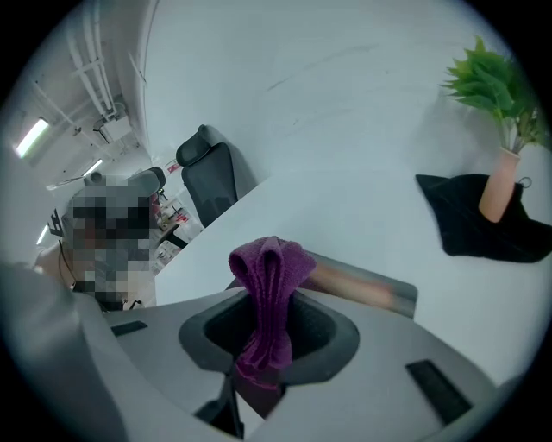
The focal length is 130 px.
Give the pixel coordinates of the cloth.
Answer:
(266,267)

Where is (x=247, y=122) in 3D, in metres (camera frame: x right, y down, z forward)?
(-0.112, -0.405, 0.447)

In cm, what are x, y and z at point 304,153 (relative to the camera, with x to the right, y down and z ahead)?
(10.1, -23.6, 41.2)

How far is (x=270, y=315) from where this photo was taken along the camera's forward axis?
80 millimetres

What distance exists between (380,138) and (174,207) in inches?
179.82

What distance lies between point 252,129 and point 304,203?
0.40 meters

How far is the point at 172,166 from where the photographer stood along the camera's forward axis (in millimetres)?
1097

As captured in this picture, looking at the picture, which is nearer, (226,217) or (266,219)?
(266,219)

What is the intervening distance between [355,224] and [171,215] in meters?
4.86

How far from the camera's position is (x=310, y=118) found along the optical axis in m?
0.31

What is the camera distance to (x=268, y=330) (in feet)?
0.26

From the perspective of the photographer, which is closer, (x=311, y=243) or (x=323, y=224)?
(x=311, y=243)

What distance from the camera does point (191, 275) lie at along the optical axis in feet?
0.85

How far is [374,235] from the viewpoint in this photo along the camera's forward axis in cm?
17.6

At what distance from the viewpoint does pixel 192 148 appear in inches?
26.68

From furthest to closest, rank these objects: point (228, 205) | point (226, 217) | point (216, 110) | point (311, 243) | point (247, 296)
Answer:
point (228, 205)
point (216, 110)
point (226, 217)
point (311, 243)
point (247, 296)

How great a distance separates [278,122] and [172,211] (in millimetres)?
4515

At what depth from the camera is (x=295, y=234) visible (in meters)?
0.25
